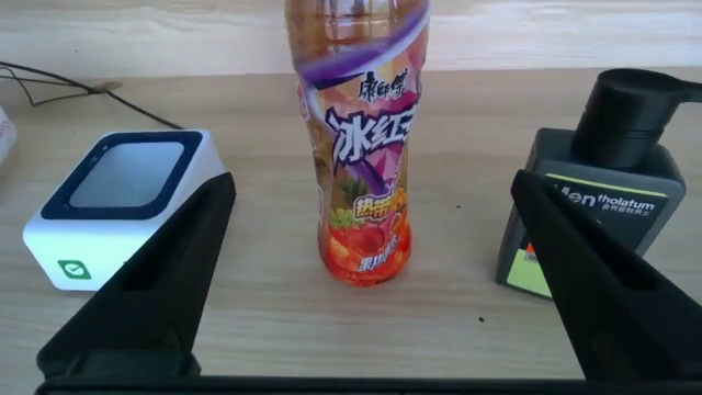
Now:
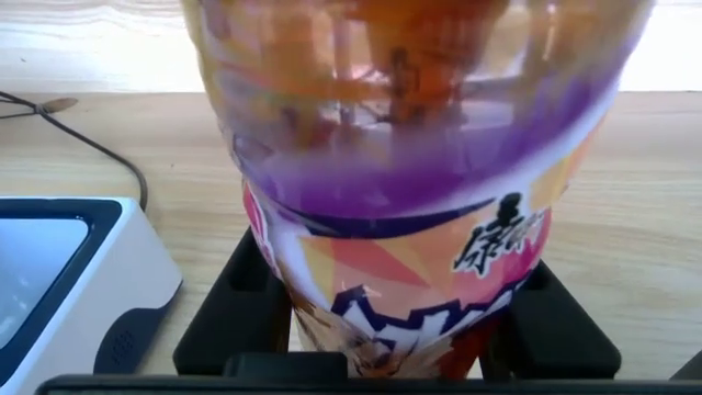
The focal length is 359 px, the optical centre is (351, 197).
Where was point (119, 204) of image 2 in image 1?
[200, 133]
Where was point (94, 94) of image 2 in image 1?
[134, 78]
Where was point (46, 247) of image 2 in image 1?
[155, 161]
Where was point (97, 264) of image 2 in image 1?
[194, 164]
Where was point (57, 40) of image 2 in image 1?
[106, 34]
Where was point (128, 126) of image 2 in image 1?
[168, 101]
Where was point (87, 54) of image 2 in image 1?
[130, 45]
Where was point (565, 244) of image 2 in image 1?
[493, 165]
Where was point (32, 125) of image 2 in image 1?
[89, 103]
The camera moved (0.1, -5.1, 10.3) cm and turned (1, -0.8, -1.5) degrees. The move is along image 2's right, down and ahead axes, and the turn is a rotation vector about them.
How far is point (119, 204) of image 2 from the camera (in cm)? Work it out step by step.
Match in image 1: (200, 133)
Lens distortion: small
Corrected for the turn = (200, 133) rotated by (-1, 0.8, 1.5) degrees = (208, 136)
Disparity in x = 208 - 119 = 89 px
Pixels from centre = 208 - 351 = -143 px
Depth = (focal length * move right - pixels from centre * move ahead) / disparity = (359 * 0.1 - (-143) * 10.3) / 89 = (35.9 - (-1472.9)) / 89 = 1508.8 / 89 = 17.0 cm
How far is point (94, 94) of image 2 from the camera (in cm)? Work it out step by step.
Match in image 1: (134, 78)
Lens distortion: small
Corrected for the turn = (134, 78) rotated by (-1, 0.8, 1.5) degrees = (145, 80)
Disparity in x = 145 - 94 = 51 px
Pixels from centre = 145 - 351 = -206 px
Depth = (focal length * move right - pixels from centre * move ahead) / disparity = (359 * 0.1 - (-206) * 10.3) / 51 = (35.9 - (-2121.8)) / 51 = 2157.7 / 51 = 42.3 cm
